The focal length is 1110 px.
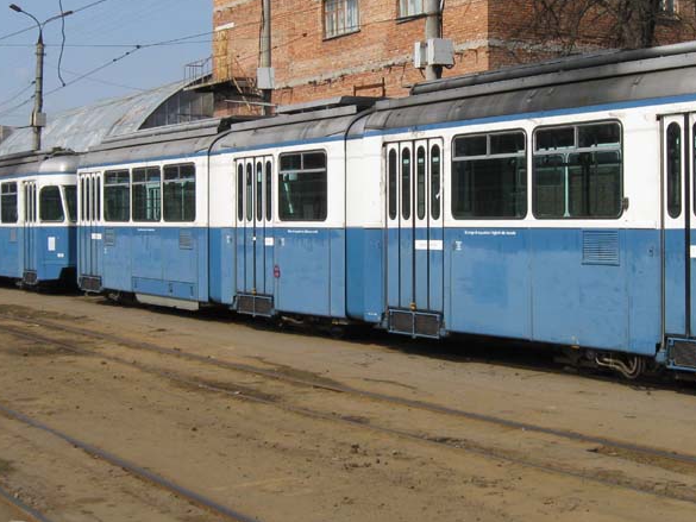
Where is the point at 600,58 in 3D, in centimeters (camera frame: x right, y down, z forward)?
(278, -222, 1206)

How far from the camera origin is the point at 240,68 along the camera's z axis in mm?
44675

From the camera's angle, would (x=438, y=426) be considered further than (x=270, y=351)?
No

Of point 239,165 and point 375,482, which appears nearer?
point 375,482

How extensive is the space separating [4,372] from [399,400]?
535cm

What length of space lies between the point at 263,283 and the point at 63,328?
3.61m

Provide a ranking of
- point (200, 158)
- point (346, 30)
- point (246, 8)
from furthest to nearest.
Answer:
point (246, 8) > point (346, 30) > point (200, 158)

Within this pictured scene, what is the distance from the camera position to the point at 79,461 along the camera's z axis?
877 cm

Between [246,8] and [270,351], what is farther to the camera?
[246,8]

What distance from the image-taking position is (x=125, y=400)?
1152cm

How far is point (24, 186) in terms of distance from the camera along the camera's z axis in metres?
27.7

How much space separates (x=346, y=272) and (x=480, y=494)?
8.34 metres

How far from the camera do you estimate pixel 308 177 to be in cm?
1644

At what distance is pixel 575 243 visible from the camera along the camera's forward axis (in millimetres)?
11805

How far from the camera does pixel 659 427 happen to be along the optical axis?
31.3 feet

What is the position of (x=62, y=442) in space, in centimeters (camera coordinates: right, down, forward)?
(-240, 153, 949)

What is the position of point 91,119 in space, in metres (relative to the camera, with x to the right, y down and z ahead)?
(-13.99, -7.72, 60.40)

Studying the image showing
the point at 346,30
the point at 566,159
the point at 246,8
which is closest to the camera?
the point at 566,159

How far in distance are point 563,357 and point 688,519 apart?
6.11 meters

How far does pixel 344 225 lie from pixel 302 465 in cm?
743

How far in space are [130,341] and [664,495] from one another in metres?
10.8

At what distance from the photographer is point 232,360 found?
1444 cm

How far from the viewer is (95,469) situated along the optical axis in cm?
852
